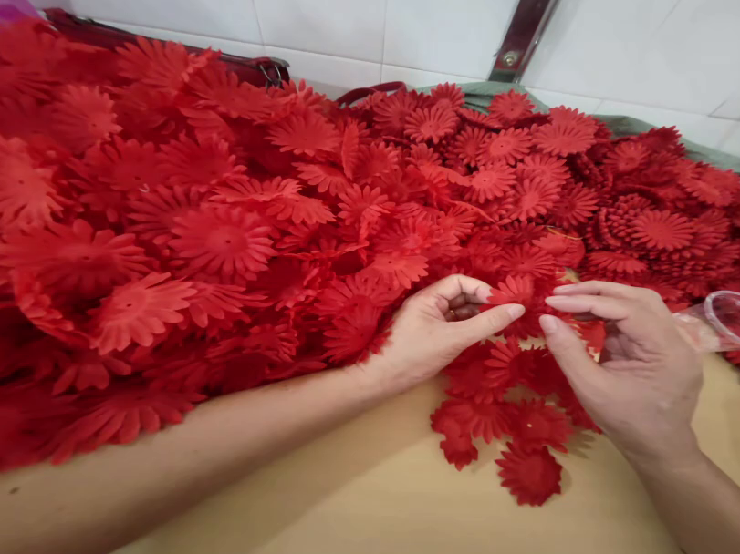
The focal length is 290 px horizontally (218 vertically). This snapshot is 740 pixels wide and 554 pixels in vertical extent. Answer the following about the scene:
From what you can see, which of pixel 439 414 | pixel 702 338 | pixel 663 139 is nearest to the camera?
pixel 439 414

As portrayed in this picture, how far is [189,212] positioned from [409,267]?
143 mm

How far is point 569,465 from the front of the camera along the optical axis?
0.623 ft

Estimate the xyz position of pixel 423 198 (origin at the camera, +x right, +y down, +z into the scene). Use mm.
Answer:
(53, -103, 280)

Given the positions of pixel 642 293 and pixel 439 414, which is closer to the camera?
pixel 642 293

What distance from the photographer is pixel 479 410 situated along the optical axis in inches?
7.78

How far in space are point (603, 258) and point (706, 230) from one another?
106 mm

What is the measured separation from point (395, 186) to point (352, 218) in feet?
0.206

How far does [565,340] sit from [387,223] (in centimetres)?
17.8

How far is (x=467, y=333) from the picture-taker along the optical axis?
183 millimetres

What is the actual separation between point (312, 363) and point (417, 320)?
8.2 centimetres

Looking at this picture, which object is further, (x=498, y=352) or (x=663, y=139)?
(x=663, y=139)

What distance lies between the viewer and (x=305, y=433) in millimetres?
173

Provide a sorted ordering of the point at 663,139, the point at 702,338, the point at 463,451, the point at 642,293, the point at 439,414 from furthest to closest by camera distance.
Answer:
the point at 663,139 > the point at 702,338 > the point at 439,414 > the point at 463,451 > the point at 642,293

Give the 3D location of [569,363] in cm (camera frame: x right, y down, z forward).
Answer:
(12.6, 7.3, 16.3)

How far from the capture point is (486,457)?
0.642ft

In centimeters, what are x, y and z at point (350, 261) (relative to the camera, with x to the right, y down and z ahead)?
(-1.4, -1.6, 22.9)

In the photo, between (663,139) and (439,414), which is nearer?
(439,414)

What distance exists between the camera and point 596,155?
12.60 inches

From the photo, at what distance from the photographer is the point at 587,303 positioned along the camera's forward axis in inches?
6.33

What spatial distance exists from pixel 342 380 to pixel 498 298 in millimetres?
132

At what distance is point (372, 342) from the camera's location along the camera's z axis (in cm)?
20.0

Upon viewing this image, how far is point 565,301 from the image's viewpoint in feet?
0.556
